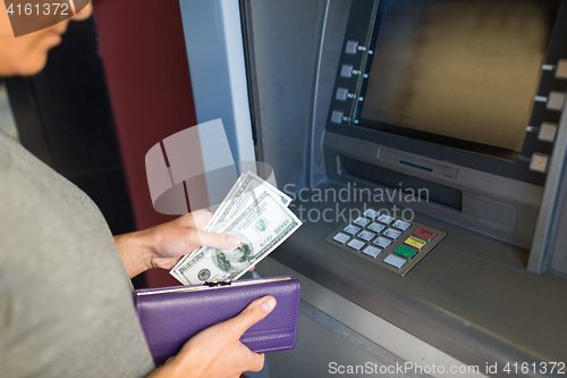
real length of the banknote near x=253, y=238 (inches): 6.3
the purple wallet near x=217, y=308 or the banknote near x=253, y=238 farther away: banknote
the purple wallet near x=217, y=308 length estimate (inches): 6.6
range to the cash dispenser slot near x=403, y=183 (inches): 25.7
